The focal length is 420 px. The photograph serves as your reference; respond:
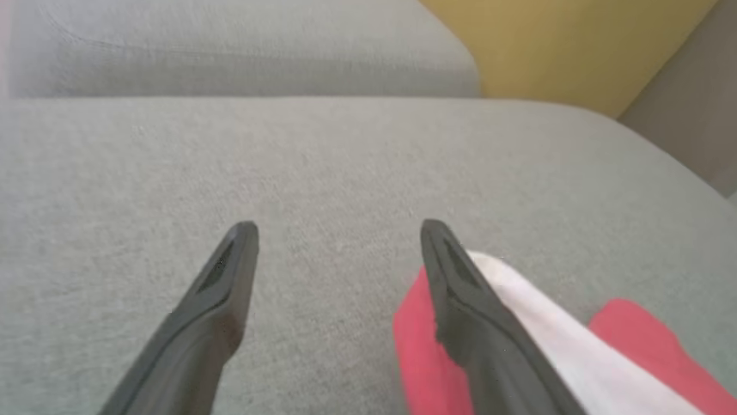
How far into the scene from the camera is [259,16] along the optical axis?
1.429 feet

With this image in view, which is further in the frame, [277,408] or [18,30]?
[18,30]

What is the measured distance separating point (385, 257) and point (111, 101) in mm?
177

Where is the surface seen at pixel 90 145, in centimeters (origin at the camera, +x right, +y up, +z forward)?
(-13.5, 3.0, 19.4)

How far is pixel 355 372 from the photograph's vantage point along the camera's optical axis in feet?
0.503

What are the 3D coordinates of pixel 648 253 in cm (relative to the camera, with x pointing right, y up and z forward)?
(19.0, -3.2, 29.6)

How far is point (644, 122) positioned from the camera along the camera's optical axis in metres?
0.782

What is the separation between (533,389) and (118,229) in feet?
0.523

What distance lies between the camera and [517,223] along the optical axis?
0.261 metres

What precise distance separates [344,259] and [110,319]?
0.095 meters

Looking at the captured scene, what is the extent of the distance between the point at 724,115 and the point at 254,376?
2.785ft

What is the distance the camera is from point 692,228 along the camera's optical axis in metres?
0.363

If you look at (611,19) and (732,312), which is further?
(611,19)

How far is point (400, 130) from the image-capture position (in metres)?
0.311

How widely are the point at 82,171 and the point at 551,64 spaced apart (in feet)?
2.031

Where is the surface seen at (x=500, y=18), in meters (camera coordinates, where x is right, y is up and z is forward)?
(0.197, 0.284, 0.638)

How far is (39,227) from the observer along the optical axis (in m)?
0.151

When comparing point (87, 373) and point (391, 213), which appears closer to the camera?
point (87, 373)

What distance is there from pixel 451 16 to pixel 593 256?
56.3cm

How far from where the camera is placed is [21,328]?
124 mm

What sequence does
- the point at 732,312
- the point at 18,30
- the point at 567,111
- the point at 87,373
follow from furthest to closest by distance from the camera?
1. the point at 567,111
2. the point at 18,30
3. the point at 732,312
4. the point at 87,373

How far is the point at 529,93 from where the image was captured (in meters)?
0.648

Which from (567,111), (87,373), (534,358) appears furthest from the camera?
(567,111)
